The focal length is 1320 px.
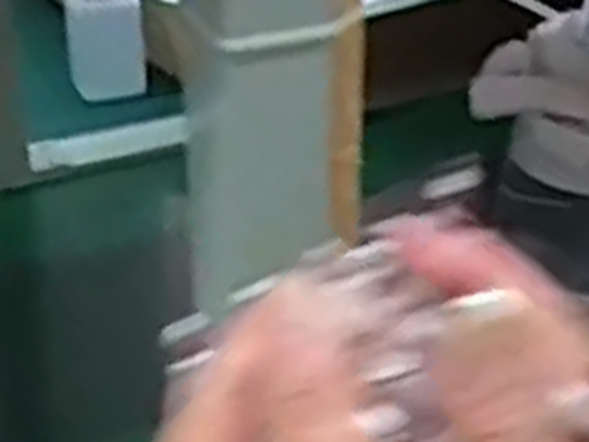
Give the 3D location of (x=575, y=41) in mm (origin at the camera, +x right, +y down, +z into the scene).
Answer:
(158, -101, 761)

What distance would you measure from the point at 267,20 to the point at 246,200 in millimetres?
78

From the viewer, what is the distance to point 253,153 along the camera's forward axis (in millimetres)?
482

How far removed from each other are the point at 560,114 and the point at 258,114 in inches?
12.20

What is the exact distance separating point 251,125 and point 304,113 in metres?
0.020

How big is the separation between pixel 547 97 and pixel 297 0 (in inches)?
12.62

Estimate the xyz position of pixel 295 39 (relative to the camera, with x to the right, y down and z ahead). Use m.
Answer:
(0.000, -0.062, 0.453)

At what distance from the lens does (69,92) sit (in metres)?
1.033

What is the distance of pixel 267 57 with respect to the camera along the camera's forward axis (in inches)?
17.73

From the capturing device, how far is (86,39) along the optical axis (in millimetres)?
1031

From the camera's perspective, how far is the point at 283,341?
30.1 cm

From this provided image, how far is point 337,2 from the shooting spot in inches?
18.05

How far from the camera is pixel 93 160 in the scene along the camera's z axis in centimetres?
92.2

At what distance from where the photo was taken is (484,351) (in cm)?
29.6

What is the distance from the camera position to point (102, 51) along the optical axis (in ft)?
3.372

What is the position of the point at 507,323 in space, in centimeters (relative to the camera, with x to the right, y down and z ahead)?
(4.9, 2.4, 30.8)
